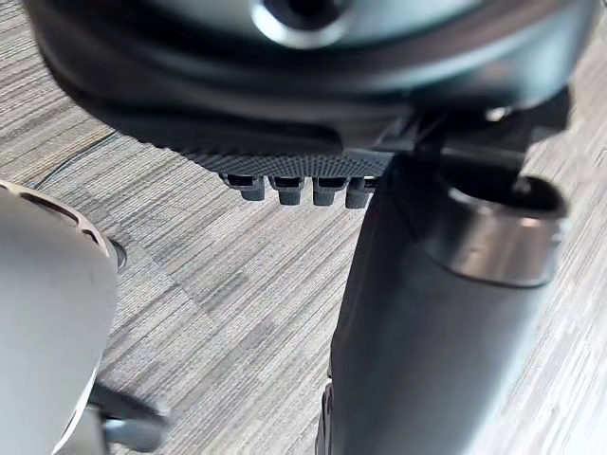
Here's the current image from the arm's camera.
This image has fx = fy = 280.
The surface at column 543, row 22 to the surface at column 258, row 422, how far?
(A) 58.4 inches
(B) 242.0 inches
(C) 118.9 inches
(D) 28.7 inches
(D)
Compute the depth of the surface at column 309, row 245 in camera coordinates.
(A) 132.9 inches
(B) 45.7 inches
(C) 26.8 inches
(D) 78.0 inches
(C)
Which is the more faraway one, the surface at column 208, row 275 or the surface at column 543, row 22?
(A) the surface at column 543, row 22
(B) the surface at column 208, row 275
(B)
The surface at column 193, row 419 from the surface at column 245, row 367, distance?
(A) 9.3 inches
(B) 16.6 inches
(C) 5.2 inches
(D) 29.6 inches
(C)
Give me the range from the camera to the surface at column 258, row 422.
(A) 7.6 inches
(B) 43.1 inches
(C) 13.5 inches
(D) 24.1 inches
(D)
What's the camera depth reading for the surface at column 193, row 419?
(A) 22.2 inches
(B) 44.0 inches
(A)
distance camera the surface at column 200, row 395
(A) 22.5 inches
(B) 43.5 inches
(A)
